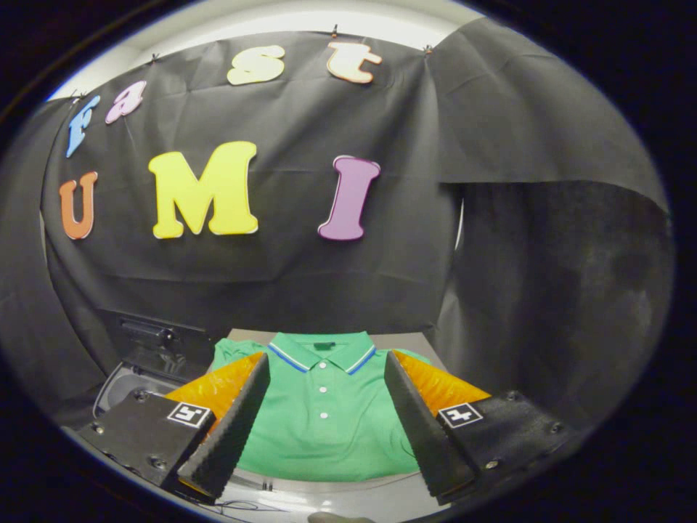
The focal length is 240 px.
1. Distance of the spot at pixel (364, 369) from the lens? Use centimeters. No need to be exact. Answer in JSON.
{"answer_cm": 31}
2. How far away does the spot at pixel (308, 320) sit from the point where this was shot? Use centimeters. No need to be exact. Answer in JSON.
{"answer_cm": 84}
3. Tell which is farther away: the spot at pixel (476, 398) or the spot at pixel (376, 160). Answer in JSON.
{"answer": "spot at pixel (376, 160)"}
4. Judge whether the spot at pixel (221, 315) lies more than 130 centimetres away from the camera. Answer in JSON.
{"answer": false}
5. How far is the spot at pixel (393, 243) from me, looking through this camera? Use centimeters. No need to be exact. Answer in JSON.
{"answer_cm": 78}
